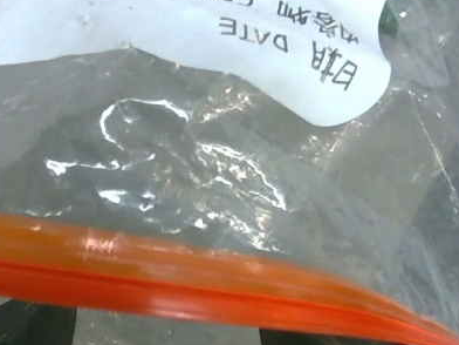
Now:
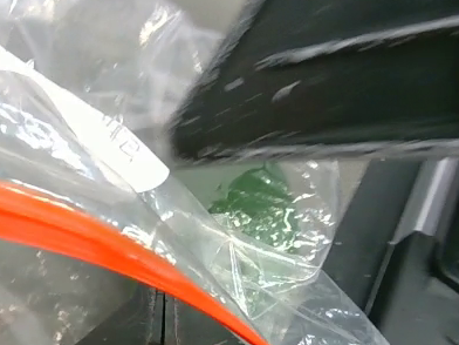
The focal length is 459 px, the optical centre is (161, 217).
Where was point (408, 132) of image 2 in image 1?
moved
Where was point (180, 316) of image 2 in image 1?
on the gripper
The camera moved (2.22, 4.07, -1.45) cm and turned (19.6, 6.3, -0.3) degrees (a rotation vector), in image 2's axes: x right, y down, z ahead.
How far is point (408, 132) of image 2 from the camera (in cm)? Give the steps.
In image 1: it moved, so can't triangulate
Depth by eye ≈ 9.6 cm
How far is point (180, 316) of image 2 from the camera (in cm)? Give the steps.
In image 1: it moves with the camera, so can't triangulate
Depth by eye ≈ 10.0 cm
